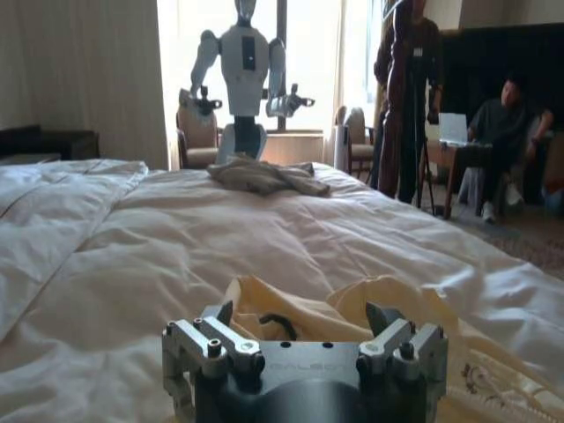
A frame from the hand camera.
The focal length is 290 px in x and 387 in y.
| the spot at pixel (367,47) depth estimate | 4.752 metres |
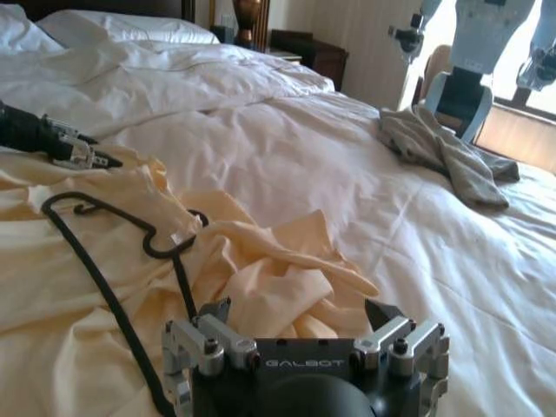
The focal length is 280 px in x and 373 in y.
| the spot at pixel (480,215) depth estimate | 0.694 metres |
